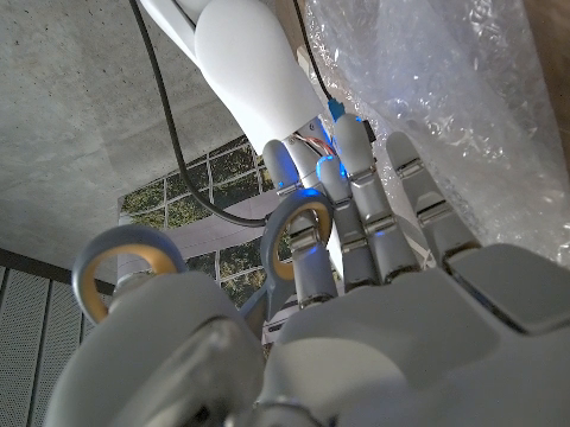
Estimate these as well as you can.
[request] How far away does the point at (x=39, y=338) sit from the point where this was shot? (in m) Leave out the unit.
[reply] 1.40
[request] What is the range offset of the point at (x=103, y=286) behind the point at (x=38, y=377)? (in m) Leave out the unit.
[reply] 0.47
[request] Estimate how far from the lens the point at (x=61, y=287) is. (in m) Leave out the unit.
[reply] 1.59
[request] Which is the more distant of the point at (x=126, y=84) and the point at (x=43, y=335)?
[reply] point at (x=43, y=335)
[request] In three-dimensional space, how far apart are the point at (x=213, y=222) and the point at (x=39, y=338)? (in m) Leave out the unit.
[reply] 1.13
